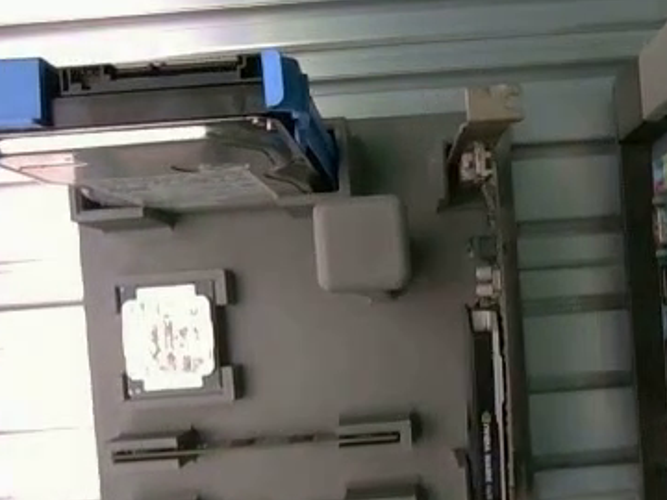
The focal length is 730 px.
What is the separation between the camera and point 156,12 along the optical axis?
39.5cm

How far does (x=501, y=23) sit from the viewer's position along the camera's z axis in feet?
1.230

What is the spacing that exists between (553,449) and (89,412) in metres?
0.237

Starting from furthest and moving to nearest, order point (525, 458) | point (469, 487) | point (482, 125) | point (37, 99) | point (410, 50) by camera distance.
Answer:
point (410, 50)
point (525, 458)
point (469, 487)
point (482, 125)
point (37, 99)

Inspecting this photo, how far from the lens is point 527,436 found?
354 mm

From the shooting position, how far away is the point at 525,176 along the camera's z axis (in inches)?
14.45

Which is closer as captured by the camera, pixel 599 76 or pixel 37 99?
pixel 37 99

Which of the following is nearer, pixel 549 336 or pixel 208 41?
pixel 549 336

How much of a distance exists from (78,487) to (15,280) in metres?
0.111

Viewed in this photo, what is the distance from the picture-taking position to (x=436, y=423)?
350 millimetres

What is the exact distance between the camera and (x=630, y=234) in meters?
0.341

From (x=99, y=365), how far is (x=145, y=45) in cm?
16.4

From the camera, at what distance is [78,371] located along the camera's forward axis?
1.262 ft

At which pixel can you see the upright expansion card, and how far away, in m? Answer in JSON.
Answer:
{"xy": [490, 367], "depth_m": 0.282}

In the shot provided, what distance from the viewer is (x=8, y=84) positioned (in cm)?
22.9

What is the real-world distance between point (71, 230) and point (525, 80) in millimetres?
242

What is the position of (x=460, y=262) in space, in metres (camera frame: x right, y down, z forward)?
(0.063, 0.006, 0.356)

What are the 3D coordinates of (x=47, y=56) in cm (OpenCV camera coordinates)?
(-14.4, -9.7, 40.1)
